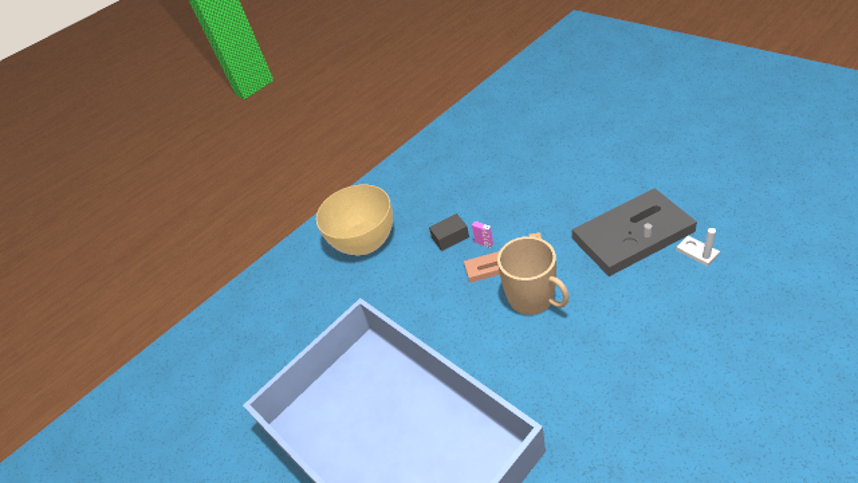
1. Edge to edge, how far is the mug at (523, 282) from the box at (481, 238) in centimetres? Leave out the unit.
10.0
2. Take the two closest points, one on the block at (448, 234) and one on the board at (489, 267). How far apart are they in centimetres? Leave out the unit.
6.3
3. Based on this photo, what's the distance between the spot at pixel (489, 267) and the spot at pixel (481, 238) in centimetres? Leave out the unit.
7.5
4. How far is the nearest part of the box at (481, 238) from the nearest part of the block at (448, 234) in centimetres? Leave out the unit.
1.8
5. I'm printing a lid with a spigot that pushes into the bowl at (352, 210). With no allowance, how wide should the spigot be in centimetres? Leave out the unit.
15.3
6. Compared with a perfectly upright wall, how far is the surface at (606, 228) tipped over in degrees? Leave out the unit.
90
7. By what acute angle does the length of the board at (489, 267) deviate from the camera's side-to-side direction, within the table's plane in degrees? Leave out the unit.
11
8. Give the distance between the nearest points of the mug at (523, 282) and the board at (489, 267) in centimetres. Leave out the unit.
2.9
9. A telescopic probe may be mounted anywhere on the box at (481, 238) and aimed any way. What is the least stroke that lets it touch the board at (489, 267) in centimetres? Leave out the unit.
2.8
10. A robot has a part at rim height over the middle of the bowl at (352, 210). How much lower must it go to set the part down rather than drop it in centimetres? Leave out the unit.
8.3
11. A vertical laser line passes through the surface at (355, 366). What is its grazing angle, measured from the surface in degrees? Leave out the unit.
90
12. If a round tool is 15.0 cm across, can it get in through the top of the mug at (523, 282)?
no
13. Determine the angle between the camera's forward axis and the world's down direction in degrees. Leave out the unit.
45
